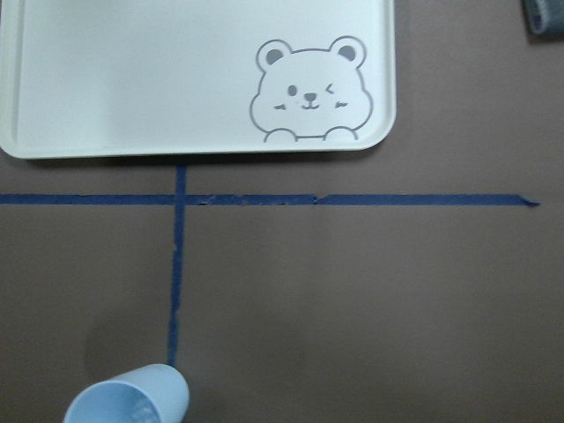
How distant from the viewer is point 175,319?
379 mm

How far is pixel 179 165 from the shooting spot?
0.39 meters

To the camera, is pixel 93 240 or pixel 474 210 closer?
pixel 474 210

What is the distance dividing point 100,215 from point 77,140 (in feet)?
0.26

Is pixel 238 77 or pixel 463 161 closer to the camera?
pixel 463 161

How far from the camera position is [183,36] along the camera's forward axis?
40.4 centimetres

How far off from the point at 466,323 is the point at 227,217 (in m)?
0.23

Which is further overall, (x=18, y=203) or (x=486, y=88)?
(x=18, y=203)

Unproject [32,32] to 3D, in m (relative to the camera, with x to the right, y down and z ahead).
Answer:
(-0.259, -0.184, 0.418)

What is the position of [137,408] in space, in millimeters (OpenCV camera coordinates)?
(-132, 180, 369)

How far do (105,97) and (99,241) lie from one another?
0.14 m

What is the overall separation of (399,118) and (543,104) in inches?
5.05

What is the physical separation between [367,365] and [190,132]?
0.27 metres

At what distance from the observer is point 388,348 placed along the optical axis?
0.36 m

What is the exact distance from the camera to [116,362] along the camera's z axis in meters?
0.38

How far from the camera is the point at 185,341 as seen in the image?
0.38 m

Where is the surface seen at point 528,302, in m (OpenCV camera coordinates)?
(0.213, 0.081, 0.354)

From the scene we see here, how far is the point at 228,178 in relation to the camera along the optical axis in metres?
0.39

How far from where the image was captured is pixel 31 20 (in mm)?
419

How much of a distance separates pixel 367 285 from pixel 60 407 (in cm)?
30.8

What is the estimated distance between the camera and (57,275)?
0.39 m
